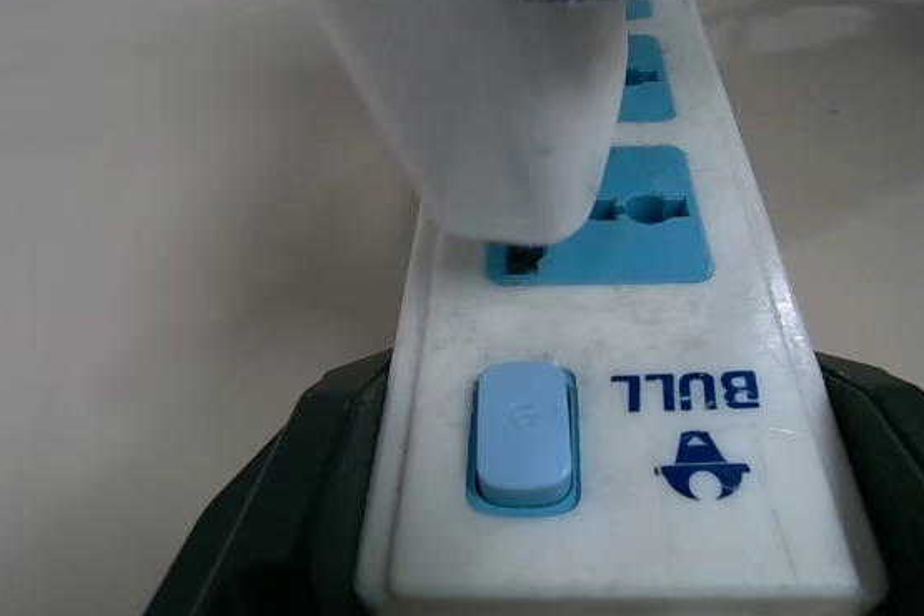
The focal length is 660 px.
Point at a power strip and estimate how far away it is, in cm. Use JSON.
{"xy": [713, 543], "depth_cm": 6.9}
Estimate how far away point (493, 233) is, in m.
0.079
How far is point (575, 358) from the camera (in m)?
0.085
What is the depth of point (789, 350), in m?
0.084
